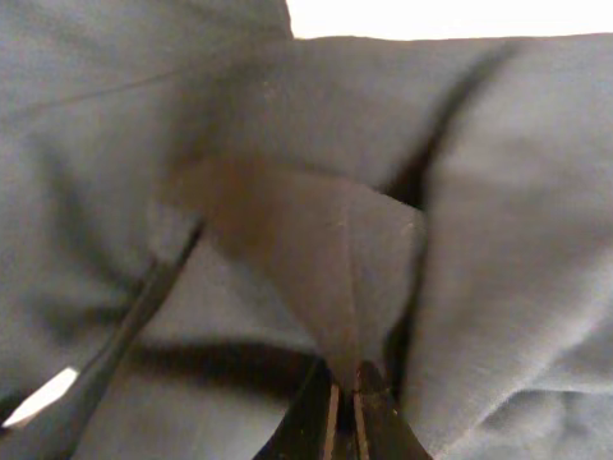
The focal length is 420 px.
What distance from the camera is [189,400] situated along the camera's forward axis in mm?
186

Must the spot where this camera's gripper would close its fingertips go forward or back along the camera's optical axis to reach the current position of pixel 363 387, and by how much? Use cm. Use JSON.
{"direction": "back", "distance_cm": 2.0}

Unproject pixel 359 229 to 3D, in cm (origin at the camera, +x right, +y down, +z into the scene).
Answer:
(2.3, 0.0, 17.4)

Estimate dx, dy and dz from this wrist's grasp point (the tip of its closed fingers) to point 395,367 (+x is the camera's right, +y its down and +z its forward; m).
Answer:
(0.031, 0.028, 0.089)

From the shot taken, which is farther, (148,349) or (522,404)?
(522,404)

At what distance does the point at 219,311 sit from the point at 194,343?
1.8 cm

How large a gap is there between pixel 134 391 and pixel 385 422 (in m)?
0.160

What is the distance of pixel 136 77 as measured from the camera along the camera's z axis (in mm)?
169

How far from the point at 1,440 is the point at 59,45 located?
18.1 cm

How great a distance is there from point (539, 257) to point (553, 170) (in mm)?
41

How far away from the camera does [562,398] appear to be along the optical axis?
22.2cm

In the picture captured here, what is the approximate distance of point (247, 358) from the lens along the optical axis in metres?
0.180

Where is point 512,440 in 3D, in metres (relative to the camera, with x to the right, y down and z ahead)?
(0.118, 0.121, 0.226)

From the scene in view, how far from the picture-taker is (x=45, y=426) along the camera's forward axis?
0.676ft

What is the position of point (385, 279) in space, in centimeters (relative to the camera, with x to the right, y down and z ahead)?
(3.4, 2.1, 17.8)

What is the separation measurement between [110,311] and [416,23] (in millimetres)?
179

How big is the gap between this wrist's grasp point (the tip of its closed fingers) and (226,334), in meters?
0.094

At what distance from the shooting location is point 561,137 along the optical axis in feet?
0.591

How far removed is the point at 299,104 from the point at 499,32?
89 mm

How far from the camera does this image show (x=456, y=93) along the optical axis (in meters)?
0.172

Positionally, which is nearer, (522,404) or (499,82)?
(499,82)

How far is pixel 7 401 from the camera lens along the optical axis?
0.201m

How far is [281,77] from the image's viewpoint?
0.167m

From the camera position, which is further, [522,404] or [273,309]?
[522,404]

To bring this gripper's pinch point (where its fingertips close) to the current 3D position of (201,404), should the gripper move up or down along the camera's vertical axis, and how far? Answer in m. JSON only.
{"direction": "down", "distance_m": 0.042}
